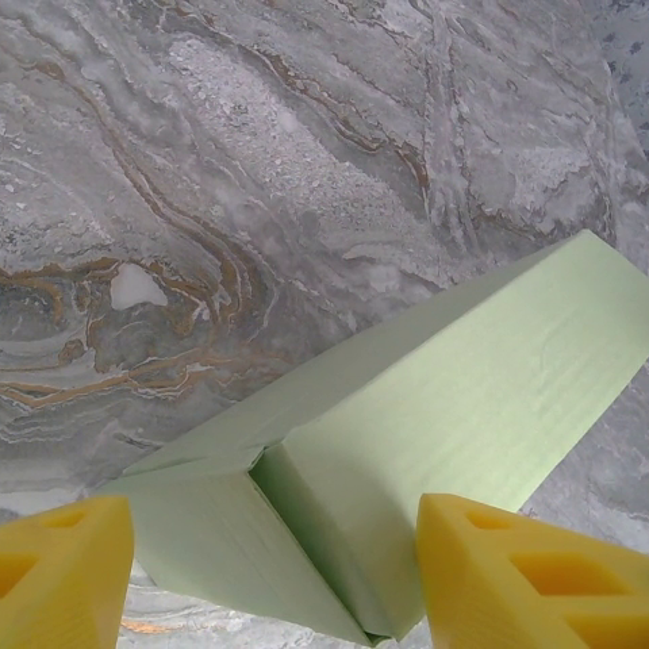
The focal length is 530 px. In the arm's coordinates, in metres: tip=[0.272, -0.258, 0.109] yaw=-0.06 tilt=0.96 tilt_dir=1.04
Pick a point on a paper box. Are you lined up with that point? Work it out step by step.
Paper box: at (277, 513)
Spot straight below the gripper: (253, 525)
Offset right in the image ≈ 0.003 m
Offset up in the image ≈ 0.002 m
Image right, in the arm's axes = (cos(yaw), sin(yaw)) = (cos(-0.06), sin(-0.06)) = (0.998, -0.060)
Image up, in the arm's axes = (-sin(yaw), cos(yaw)) = (0.060, 0.998)
Move = offset right * image right + offset up * image up = 0.003 * (0.998, -0.060) + 0.002 * (0.060, 0.998) = (0.003, 0.002) m
Target = tip + move = (0.272, -0.258) + (0.003, 0.002) = (0.275, -0.256) m
Distance to move = sqrt(0.003^2 + 0.002^2) = 0.004 m
Lined up (within 0.02 m)? 0.004 < 0.02, so yes
